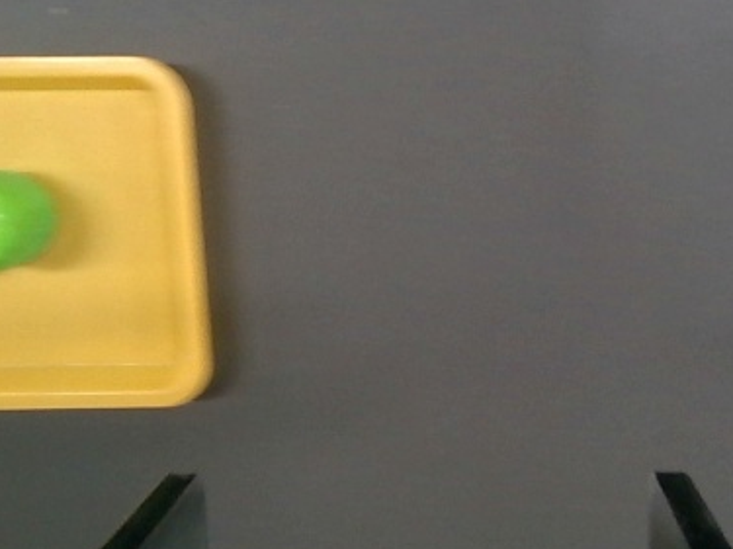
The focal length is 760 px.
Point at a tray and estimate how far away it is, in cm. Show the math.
Pixel: (98, 323)
Edges: (19, 60), (21, 407)
Span in pixels = √((21 - 19)² + (407 - 60)²) = 347 px
Real span ≈ 26.5 cm
Distance from the camera = focal length · real span / span in pixels = 760 · 26.5 / 347 = 58.0 cm
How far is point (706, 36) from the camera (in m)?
0.571
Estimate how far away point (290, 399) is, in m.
0.616
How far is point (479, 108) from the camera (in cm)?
57.5
